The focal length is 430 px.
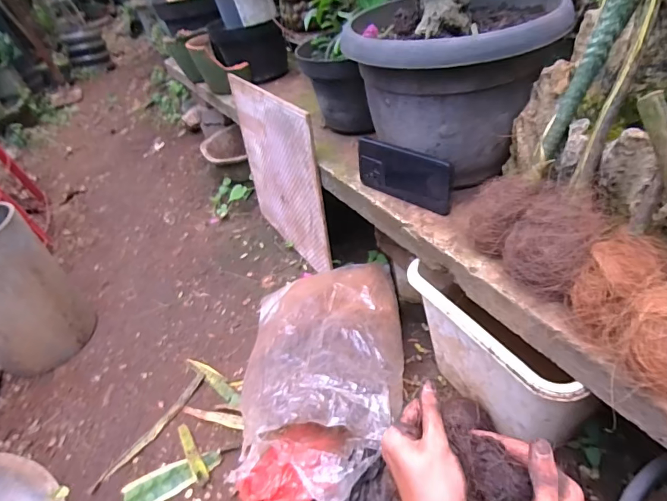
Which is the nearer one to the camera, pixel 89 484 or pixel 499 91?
pixel 499 91

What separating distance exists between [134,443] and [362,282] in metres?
0.506

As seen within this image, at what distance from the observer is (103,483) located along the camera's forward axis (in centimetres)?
72.8

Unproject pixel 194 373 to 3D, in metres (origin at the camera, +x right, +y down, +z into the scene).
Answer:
(-0.281, 0.249, 0.870)

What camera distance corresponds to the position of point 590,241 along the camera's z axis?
434 mm

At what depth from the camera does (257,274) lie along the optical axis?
108.4 centimetres

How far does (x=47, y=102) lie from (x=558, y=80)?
2451mm

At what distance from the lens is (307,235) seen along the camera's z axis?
3.250ft

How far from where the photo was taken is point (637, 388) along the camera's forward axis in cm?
38.3

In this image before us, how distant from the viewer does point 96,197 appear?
1554 mm

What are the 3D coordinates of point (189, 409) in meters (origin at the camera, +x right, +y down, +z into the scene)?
(-0.272, 0.298, 0.809)

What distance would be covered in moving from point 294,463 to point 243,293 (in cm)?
48.5

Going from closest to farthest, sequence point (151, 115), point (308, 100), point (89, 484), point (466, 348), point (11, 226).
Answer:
point (466, 348)
point (89, 484)
point (11, 226)
point (308, 100)
point (151, 115)

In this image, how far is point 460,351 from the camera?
0.633 metres

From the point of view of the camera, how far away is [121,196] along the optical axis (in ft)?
5.044

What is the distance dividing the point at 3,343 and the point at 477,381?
94.9 centimetres

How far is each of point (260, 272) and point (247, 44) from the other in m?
0.629

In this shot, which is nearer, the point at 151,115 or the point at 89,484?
the point at 89,484

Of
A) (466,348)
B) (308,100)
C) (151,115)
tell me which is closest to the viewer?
(466,348)

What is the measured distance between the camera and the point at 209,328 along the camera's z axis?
97.1 cm

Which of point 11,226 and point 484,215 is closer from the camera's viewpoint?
point 484,215

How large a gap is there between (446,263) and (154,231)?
103.7 cm

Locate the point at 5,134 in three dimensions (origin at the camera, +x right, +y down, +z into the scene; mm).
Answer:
(-1475, -523, 1933)
